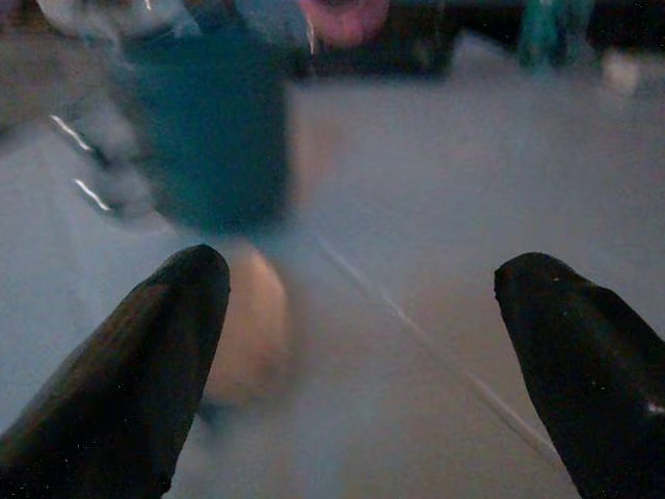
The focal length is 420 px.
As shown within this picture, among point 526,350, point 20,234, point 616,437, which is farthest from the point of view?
point 20,234

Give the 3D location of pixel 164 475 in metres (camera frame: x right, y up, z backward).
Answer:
(-0.027, -0.037, -0.067)

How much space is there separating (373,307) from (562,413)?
102mm

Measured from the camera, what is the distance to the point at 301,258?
0.661 ft

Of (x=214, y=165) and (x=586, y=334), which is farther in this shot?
(x=214, y=165)

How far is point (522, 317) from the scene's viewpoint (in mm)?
87

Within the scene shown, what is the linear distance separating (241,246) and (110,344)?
5.79 inches

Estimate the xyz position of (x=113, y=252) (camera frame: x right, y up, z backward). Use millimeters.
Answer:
(-111, -3, -211)

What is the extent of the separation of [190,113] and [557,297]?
5.74 inches

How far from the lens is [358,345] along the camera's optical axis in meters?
0.157

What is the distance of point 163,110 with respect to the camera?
16.7cm

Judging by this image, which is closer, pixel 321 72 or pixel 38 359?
pixel 38 359

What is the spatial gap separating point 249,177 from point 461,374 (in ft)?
0.392

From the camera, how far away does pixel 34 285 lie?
19.3 cm

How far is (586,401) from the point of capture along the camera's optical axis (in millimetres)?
68

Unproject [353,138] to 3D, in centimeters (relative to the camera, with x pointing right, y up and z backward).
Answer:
(1.7, 8.1, -31.5)

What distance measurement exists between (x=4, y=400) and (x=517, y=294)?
169 mm

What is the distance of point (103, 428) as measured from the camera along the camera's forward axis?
5.5cm

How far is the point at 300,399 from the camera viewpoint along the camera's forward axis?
5.48 inches

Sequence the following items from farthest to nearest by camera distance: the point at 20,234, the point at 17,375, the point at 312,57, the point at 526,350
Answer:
the point at 312,57, the point at 20,234, the point at 17,375, the point at 526,350

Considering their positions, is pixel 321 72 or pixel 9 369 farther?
pixel 321 72

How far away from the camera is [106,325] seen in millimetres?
69

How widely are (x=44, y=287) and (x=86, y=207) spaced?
7.1cm
